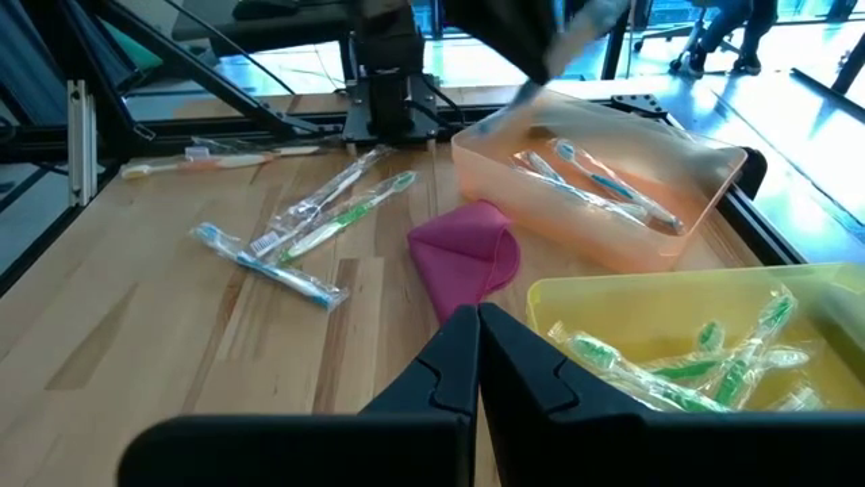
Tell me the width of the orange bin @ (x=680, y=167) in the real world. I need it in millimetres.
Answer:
275 millimetres
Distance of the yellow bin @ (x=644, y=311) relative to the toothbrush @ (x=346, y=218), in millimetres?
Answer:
307 millimetres
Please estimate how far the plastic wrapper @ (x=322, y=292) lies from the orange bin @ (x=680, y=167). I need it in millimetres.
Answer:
399 millimetres
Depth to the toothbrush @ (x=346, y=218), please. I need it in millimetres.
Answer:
478 millimetres
